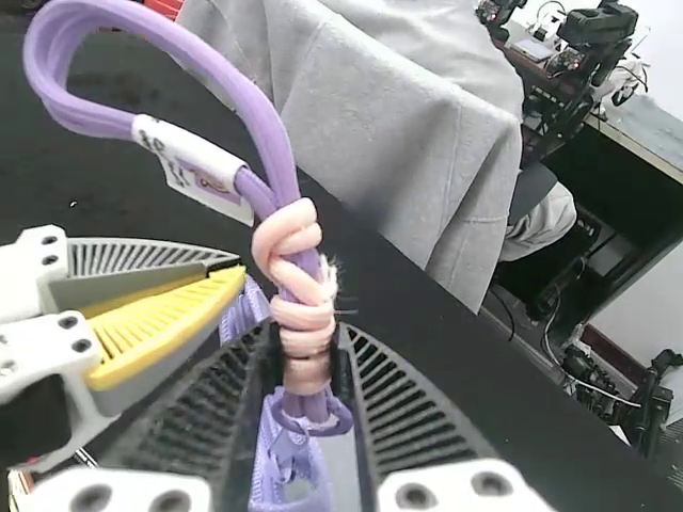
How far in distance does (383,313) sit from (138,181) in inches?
10.57

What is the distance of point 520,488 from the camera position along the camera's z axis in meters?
0.073

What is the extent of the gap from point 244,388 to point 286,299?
0.105ft

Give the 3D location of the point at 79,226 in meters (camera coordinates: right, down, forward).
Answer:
(-0.215, -0.021, 0.410)

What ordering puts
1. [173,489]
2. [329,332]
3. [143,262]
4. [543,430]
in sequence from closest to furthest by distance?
[173,489] < [329,332] < [143,262] < [543,430]

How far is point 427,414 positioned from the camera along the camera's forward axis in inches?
3.62

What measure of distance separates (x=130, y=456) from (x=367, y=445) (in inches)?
1.58

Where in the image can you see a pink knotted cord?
(304, 321)

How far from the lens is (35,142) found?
461 millimetres

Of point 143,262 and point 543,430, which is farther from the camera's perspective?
point 543,430

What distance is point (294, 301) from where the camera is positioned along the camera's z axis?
12.5 cm

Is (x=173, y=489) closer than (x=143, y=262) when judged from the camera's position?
Yes

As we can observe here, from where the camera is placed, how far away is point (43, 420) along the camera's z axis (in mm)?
128

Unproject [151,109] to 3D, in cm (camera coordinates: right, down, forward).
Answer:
(-21.0, -16.3, 55.5)

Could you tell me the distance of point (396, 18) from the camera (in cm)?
53.7

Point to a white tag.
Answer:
(193, 164)

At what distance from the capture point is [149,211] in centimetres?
44.9

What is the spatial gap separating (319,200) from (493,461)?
1.583ft

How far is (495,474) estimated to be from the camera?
7.6 cm
